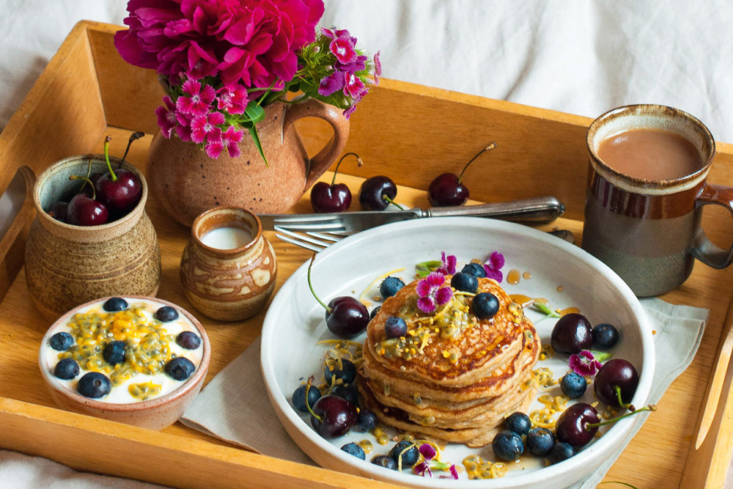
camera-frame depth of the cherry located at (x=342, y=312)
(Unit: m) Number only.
0.78
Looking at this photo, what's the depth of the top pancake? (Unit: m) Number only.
0.73
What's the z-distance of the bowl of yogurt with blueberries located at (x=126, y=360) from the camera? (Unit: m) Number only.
0.72
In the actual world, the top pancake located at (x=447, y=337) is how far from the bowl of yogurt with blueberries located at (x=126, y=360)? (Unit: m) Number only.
0.17
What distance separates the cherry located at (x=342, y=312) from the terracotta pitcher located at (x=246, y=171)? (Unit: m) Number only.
0.11
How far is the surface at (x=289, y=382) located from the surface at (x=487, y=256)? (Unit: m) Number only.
0.16
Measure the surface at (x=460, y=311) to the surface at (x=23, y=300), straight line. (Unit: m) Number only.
0.27
